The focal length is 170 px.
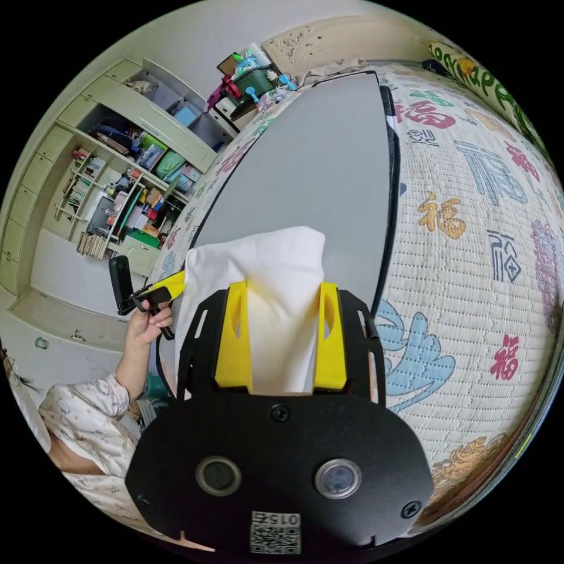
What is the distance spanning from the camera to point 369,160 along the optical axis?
280 mm

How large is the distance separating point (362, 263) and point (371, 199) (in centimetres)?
13.9

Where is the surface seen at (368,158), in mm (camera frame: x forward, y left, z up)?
(285, -203, 306)

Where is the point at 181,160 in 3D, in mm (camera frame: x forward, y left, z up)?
(2403, 2018, 2605)

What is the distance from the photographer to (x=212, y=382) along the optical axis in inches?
2.36

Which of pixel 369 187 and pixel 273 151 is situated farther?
pixel 273 151

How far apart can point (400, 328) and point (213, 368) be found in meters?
0.252

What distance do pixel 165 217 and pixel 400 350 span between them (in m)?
4.377

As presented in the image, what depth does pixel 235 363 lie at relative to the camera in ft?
0.220

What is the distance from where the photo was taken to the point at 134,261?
2465 millimetres

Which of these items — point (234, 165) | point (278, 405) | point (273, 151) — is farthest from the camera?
point (234, 165)

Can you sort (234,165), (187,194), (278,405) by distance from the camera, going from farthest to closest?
1. (187,194)
2. (234,165)
3. (278,405)

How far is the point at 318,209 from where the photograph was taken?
11.93 inches

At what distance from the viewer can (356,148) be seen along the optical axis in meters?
0.310

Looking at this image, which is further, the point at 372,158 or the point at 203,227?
the point at 203,227

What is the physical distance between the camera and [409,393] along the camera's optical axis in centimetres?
17.1

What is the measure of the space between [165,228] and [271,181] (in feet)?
13.267

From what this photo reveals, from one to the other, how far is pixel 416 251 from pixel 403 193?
5.07 inches

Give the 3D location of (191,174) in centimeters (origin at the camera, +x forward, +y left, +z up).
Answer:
(278.0, 193.6, 248.7)

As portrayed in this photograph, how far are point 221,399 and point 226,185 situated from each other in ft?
2.666

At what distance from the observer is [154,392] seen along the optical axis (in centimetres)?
137.4

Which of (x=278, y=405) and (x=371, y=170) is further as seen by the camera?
(x=371, y=170)

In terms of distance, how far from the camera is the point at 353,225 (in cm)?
25.7
